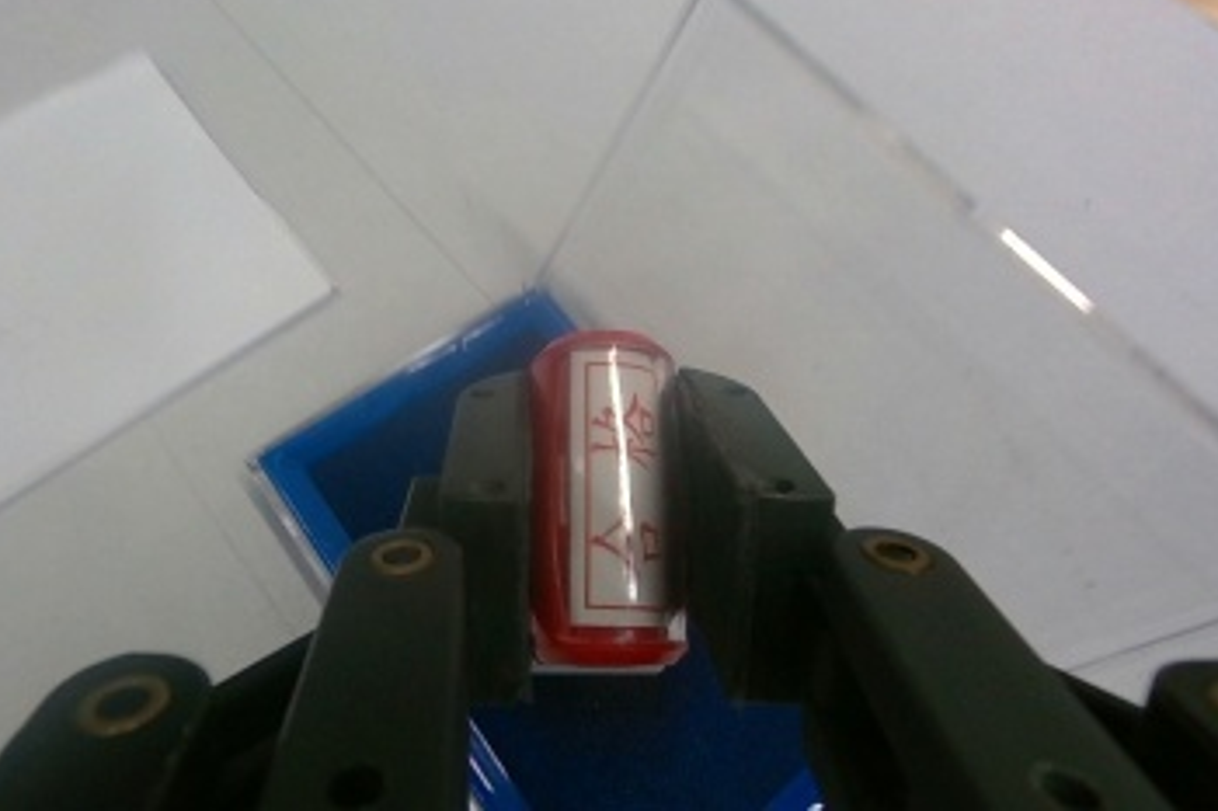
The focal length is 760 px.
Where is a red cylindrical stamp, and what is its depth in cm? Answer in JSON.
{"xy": [603, 593], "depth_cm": 9.0}
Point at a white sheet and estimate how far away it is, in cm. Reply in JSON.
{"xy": [50, 266], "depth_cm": 20.5}
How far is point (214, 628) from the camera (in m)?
0.172
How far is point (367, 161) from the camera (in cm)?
23.1
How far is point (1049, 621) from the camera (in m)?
0.188
